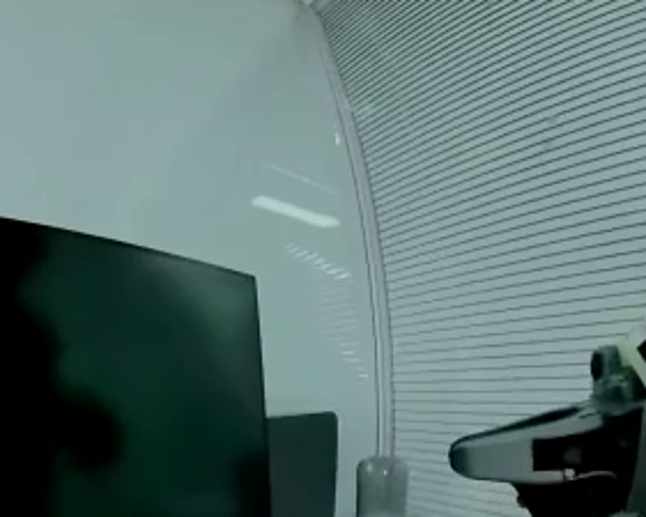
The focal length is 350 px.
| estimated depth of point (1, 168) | 0.379 meters |
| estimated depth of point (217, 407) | 0.370 meters |
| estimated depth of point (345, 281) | 0.887 meters |
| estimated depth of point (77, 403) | 0.225 meters |
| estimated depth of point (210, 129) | 0.718 meters |
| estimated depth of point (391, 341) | 0.926 meters |
